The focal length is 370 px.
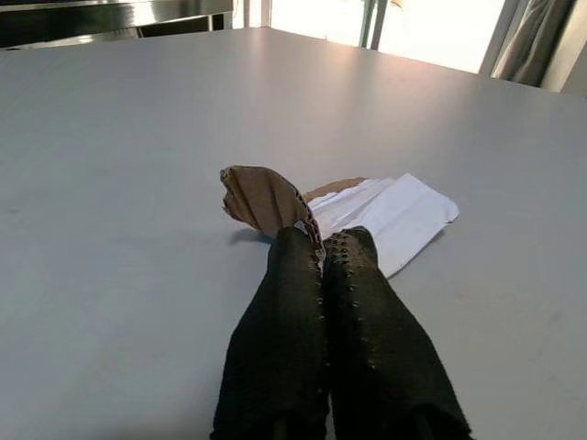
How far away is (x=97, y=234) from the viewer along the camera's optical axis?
0.153 m

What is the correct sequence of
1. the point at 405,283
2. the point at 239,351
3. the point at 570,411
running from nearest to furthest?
the point at 239,351 → the point at 570,411 → the point at 405,283

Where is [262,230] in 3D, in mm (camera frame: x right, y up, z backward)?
(-12, -5, -138)

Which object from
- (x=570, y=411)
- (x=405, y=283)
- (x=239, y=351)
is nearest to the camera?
(x=239, y=351)

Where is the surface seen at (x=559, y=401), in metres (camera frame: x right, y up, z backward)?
(0.077, -0.053, -0.107)

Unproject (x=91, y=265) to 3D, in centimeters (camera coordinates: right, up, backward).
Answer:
(-7.6, -1.8, -13.8)

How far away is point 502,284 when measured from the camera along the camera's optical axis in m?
0.144

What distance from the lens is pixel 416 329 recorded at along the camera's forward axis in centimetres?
6.5

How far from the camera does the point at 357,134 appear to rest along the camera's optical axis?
0.266 meters

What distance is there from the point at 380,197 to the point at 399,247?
2.4 centimetres

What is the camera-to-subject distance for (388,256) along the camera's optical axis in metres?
0.147

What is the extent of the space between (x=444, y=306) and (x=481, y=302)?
0.015 metres

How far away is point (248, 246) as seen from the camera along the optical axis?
14.7 cm

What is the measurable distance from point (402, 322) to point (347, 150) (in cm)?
18.9

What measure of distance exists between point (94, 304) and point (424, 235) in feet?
0.421

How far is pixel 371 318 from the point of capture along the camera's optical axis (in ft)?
0.206

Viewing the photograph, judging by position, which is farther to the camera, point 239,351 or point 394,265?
point 394,265

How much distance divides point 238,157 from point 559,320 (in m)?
0.170

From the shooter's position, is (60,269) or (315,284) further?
(60,269)

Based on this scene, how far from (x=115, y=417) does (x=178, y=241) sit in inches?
2.72

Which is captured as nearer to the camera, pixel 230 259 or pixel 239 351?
pixel 239 351

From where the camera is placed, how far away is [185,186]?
0.601 ft

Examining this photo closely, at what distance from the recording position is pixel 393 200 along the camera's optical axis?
0.161 metres
